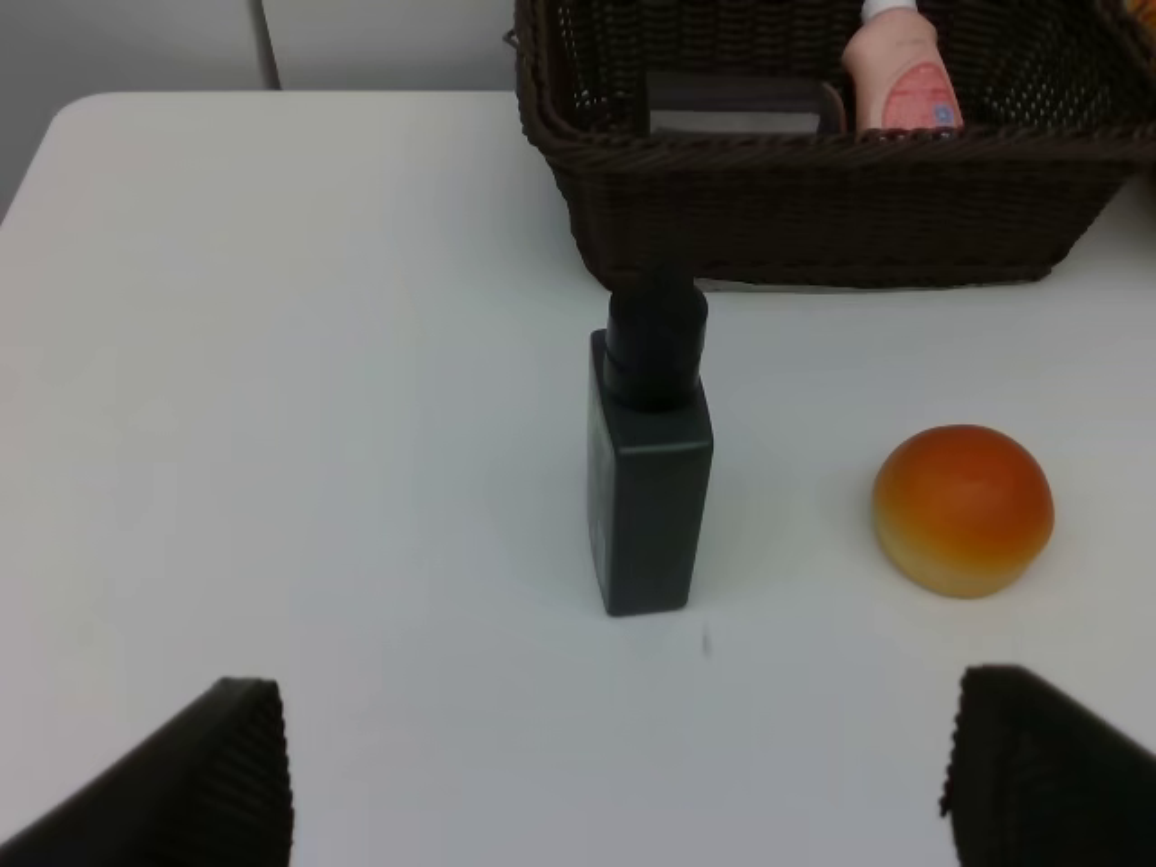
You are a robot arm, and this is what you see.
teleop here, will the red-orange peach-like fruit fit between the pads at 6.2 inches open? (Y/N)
Y
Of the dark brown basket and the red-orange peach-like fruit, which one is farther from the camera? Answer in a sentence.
I'd go with the dark brown basket.
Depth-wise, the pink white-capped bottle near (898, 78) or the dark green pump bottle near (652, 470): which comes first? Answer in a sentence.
That's the dark green pump bottle.
